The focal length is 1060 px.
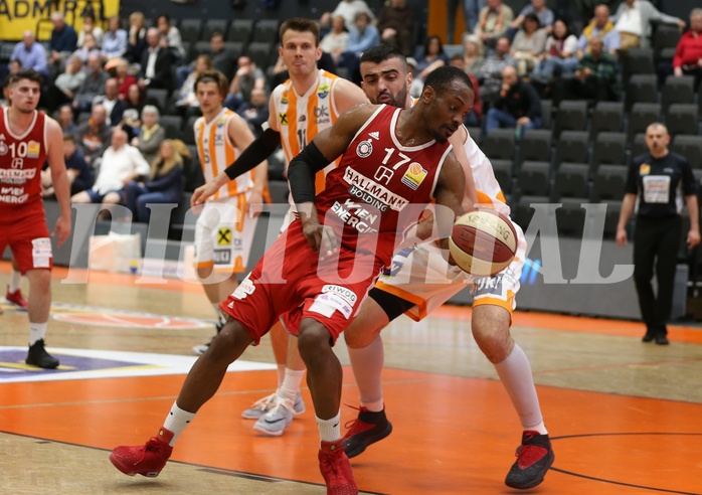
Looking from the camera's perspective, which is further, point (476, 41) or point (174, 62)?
point (174, 62)

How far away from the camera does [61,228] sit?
8.04 metres

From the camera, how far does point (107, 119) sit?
19516 millimetres

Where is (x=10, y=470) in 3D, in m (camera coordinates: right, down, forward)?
(-1.45, 0.95, 4.52)

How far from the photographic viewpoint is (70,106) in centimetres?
2036

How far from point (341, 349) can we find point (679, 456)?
4.53 m

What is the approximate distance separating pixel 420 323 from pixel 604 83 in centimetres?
590

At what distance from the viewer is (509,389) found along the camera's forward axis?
498cm

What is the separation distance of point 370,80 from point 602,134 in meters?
9.96

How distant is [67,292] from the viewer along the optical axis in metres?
13.4

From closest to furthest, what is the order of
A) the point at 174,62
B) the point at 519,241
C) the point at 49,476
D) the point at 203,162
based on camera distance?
the point at 49,476 < the point at 519,241 < the point at 203,162 < the point at 174,62

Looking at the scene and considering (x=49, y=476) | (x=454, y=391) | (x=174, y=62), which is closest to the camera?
(x=49, y=476)

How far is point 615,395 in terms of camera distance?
7.52 metres

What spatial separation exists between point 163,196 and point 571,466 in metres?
11.9

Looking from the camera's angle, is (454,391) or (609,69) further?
(609,69)

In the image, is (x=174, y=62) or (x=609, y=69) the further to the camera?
(x=174, y=62)

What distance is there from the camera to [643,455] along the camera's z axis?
550 cm

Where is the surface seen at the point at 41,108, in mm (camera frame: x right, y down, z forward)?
(-5951, -2680, 20438)

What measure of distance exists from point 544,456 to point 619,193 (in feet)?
31.7

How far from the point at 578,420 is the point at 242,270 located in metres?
3.30

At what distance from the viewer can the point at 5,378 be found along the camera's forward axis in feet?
22.9

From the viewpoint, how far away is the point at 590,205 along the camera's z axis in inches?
533

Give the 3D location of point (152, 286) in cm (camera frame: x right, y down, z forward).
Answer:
(-276, 54, 1477)
